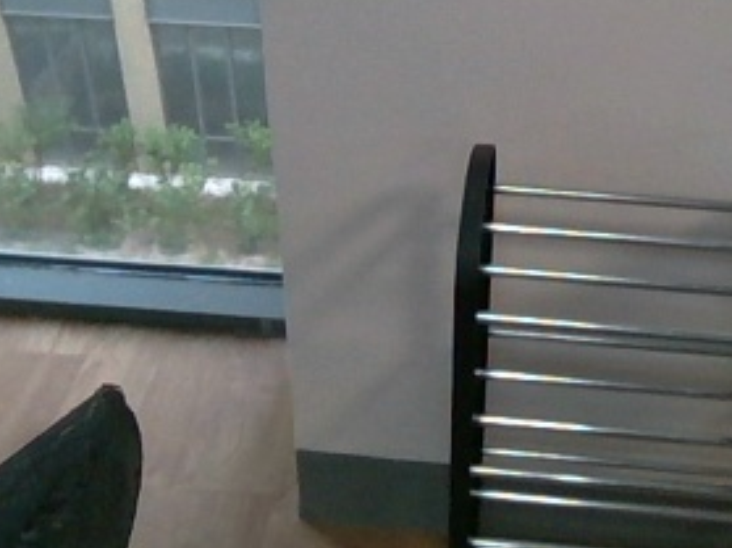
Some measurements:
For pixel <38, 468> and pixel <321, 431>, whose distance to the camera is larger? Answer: pixel <321, 431>
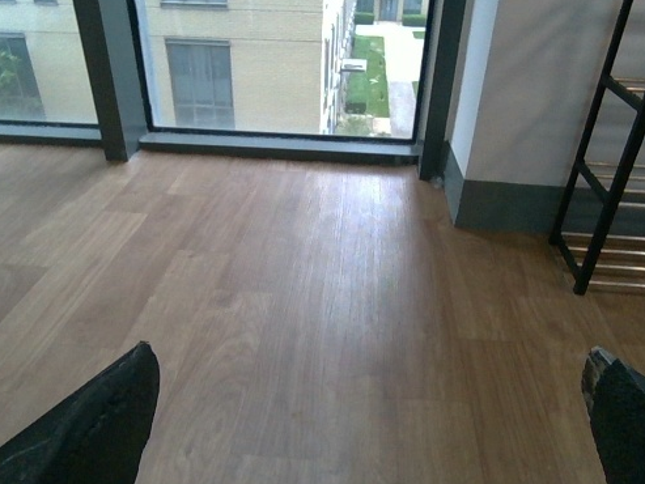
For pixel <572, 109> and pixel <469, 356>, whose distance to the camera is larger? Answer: pixel <572, 109>
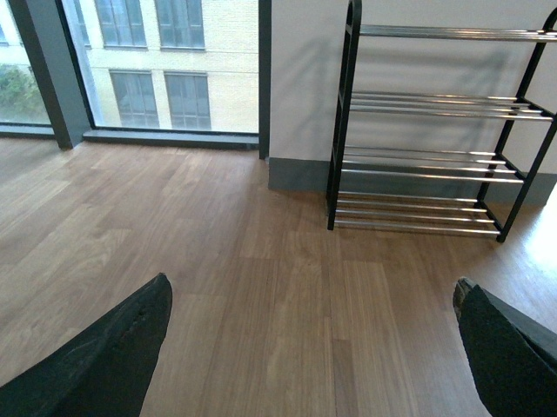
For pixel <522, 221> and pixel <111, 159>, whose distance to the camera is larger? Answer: pixel <111, 159>
